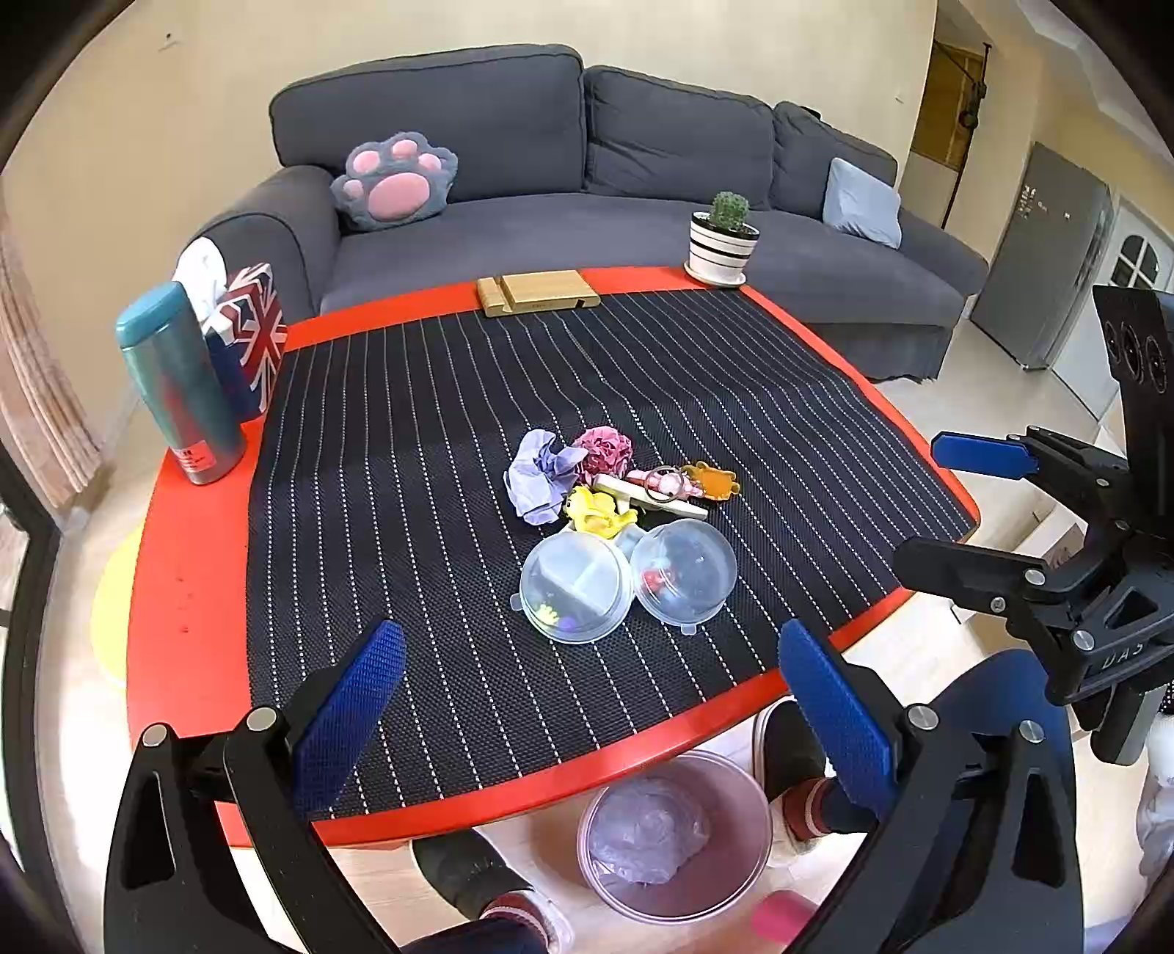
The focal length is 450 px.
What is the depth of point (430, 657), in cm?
21.8
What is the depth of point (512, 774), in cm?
18.4
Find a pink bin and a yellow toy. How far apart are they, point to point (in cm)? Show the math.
Pink bin: at (674, 837), depth ≈ 49.0 cm
Yellow toy: at (598, 509), depth ≈ 25.7 cm
Offset in the image plane ≈ 48.0 cm
Depth offset = 49.0 - 25.7 = 23.3 cm
Straight-line distance = √(offset in the image plane² + depth offset²) = √(48.0² + 23.3²) = 53.4 cm
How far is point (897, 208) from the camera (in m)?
1.22
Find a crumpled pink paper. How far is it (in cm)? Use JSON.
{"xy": [604, 450], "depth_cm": 28.5}
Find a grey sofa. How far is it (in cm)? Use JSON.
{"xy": [588, 183], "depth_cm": 104.6}
